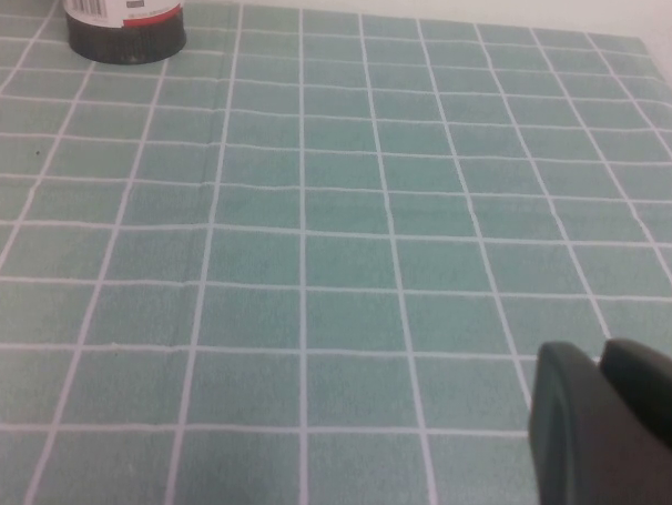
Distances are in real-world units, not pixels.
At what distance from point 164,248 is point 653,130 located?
355mm

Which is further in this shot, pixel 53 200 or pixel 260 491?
pixel 53 200

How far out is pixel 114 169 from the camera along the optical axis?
379 millimetres

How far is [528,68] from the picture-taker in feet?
1.75

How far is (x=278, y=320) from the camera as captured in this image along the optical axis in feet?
1.01

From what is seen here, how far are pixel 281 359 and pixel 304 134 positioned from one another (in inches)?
7.22

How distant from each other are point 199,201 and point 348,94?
158mm

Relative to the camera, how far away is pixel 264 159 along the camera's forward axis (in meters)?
0.40

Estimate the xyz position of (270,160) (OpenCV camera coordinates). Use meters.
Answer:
(-0.040, -0.055, 0.402)

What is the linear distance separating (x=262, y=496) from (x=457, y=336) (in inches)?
4.69

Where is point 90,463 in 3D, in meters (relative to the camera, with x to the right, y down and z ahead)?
(-0.090, 0.077, 0.245)

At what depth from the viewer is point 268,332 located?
0.985 ft

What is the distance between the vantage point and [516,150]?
440mm

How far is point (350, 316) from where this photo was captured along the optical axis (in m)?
0.31

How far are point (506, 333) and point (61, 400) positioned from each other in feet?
0.65

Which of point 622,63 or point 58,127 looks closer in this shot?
point 58,127

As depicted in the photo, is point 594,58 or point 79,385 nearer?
point 79,385

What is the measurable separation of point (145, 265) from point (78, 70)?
0.655ft

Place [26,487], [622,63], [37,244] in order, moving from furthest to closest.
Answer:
[622,63]
[37,244]
[26,487]

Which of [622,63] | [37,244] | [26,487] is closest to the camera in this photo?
[26,487]

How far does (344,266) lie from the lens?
13.32 inches

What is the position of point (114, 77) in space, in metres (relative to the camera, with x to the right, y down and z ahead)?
(-0.149, -0.118, 0.454)

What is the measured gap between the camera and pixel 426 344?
305 millimetres
